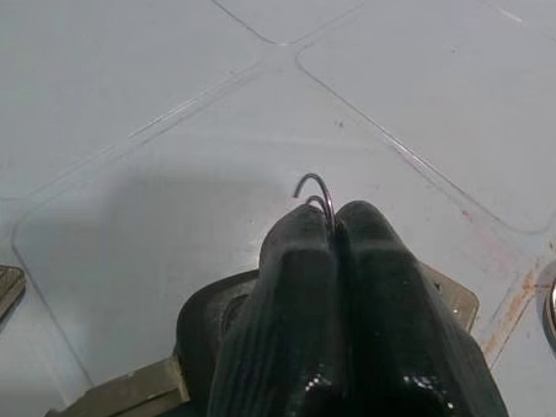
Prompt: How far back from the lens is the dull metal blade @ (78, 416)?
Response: roughly 9 centimetres

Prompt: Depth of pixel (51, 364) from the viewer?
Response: roughly 10 centimetres

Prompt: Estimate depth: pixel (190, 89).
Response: roughly 17 centimetres

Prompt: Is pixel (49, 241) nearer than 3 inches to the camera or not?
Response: no

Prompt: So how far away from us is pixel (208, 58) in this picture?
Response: roughly 18 centimetres

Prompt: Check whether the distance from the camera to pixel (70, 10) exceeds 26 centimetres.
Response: no

